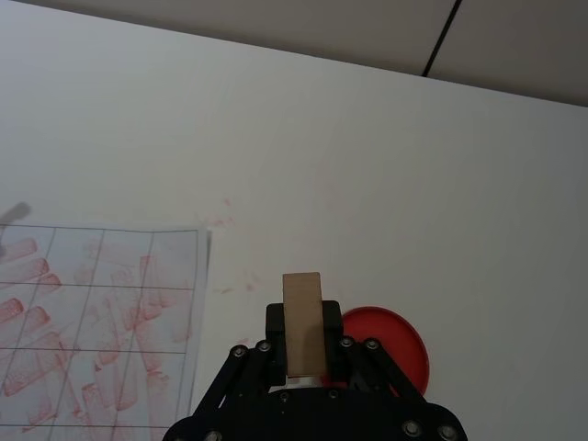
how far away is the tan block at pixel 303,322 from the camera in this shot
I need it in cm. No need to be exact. around 16 cm
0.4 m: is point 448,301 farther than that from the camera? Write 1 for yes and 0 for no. 0
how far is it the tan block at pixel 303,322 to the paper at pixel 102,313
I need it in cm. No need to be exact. around 14 cm
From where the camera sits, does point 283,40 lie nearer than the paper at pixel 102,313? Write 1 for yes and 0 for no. 0
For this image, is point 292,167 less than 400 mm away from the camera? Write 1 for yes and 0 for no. 1
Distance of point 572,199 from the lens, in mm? around 283 mm
